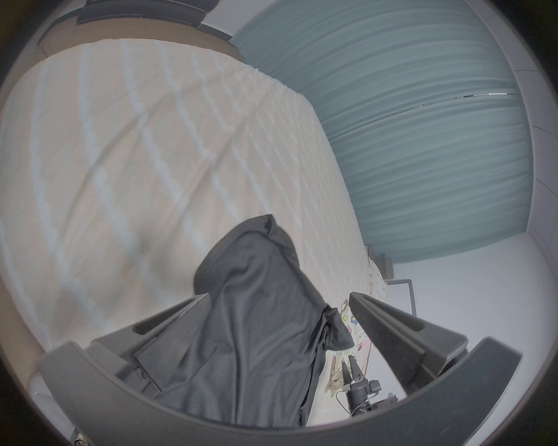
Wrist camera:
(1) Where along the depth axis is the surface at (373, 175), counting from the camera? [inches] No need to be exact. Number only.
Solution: 50
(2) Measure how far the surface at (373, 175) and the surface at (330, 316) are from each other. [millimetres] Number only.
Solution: 1382
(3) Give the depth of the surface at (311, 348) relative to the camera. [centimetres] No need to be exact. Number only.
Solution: 33
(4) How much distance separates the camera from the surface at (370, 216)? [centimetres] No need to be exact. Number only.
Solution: 151
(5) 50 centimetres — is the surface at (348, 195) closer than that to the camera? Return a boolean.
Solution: false
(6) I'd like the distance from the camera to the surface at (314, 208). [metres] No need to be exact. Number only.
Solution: 0.50
